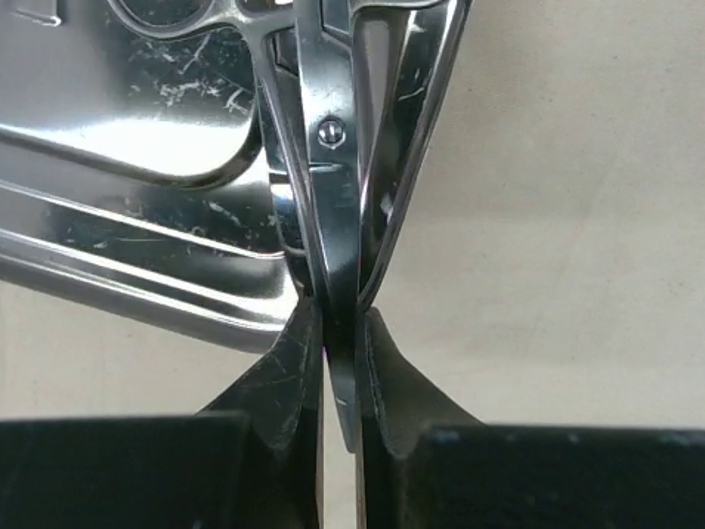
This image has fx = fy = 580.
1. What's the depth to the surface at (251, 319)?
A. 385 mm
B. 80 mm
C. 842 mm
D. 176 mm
D
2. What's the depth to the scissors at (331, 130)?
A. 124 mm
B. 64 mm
A
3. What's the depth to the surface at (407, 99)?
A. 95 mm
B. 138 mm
B
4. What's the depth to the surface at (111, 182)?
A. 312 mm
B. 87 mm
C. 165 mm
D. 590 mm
C
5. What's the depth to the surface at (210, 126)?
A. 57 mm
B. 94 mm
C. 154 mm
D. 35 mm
C
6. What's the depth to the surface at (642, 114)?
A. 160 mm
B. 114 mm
A
